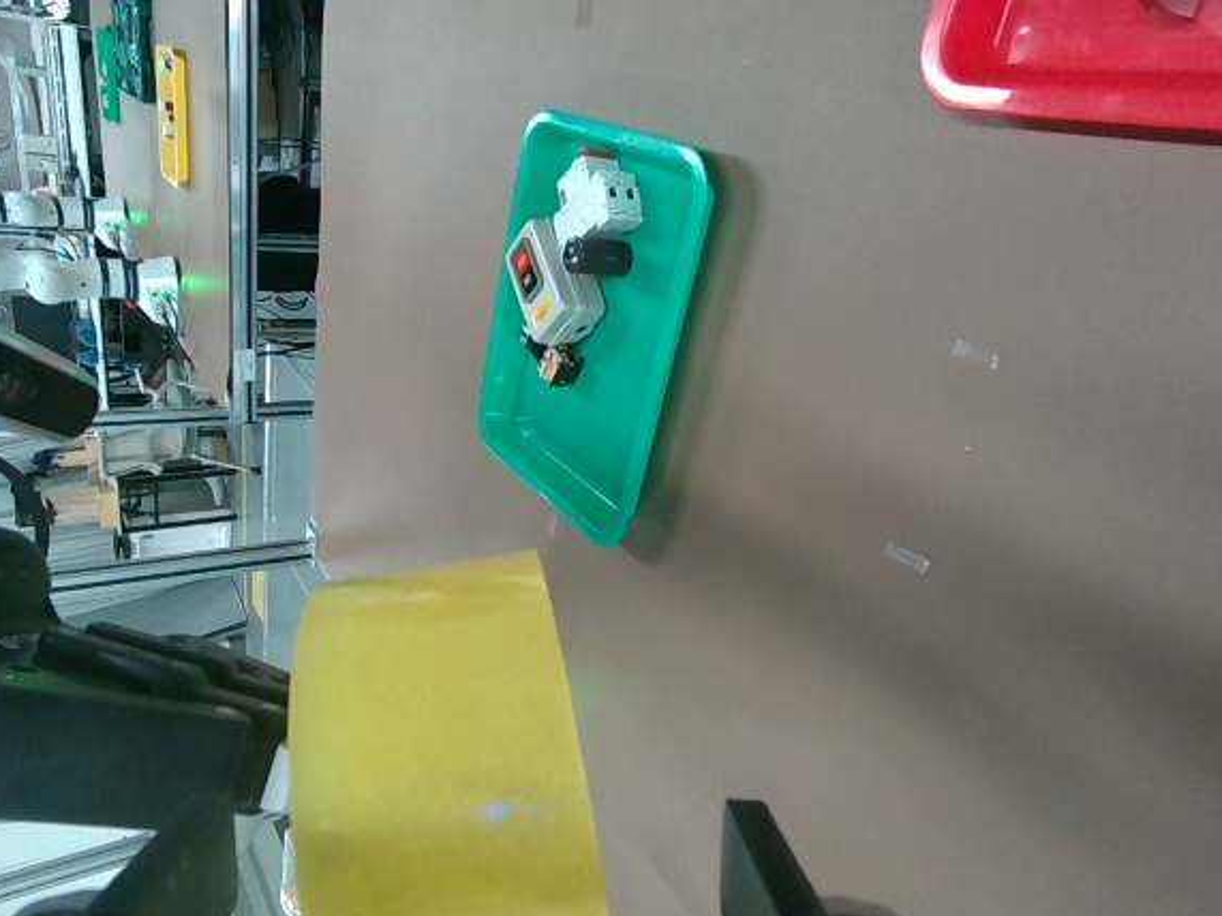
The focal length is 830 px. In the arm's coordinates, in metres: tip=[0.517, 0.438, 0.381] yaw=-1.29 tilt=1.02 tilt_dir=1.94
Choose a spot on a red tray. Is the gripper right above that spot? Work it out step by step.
Red tray: at (1120, 63)
Spot straight below the gripper: (488, 818)
Error right in the picture: about -0.074 m (measured parallel to the ground, though from here the point appears right of the landing spot)
Error up in the picture: about 0.221 m
Picture right, in the arm's axes = (cos(yaw), sin(yaw)) = (cos(-1.29), sin(-1.29)) = (0.277, -0.961)
Picture up, in the arm's axes = (-sin(yaw), cos(yaw)) = (0.961, 0.277)
Move = error right * picture right + error up * picture up = -0.074 * (0.277, -0.961) + 0.221 * (0.961, 0.277) = (0.192, 0.132) m
New position = tip + move = (0.517, 0.438) + (0.192, 0.132) = (0.709, 0.570) m
Length of the move = sqrt(0.192^2 + 0.132^2) = 0.233 m
Lined up (within 0.02 m)? 0.233 >= 0.02, so no
